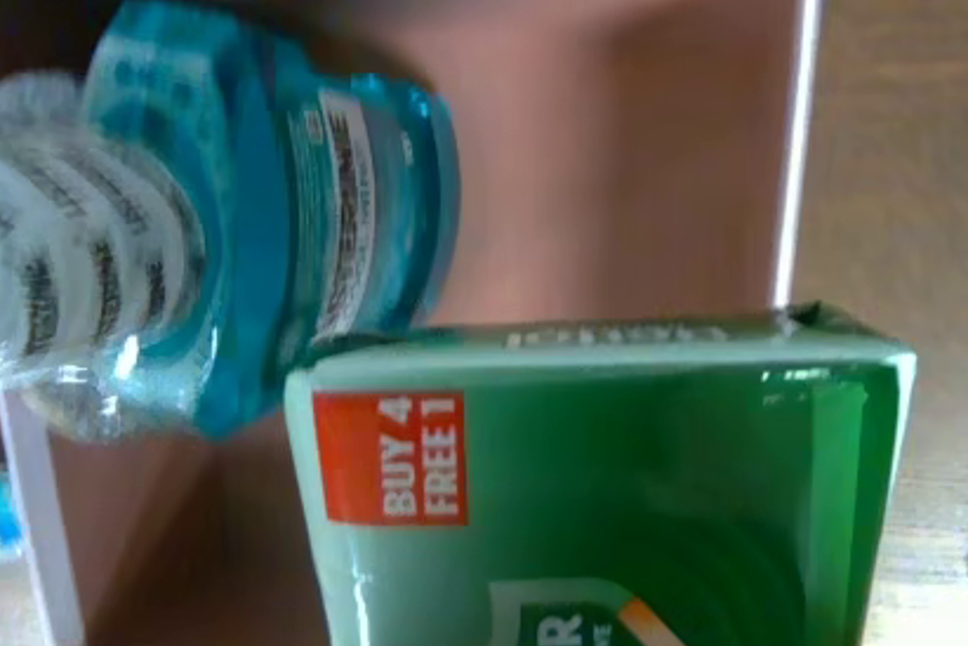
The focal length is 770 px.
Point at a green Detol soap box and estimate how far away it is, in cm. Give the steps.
Position in the image: (594, 491)
Endpoints: (319, 575), (870, 575)
Apparent size = 870 - 319 = 551 px
Actual size ≈ 4.9 cm
Depth = focal length * actual size / apparent size = 770 * 4.9 / 551 = 6.8 cm
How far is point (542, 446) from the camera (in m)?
0.063
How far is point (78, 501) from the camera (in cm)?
22.3
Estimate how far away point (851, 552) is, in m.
0.067
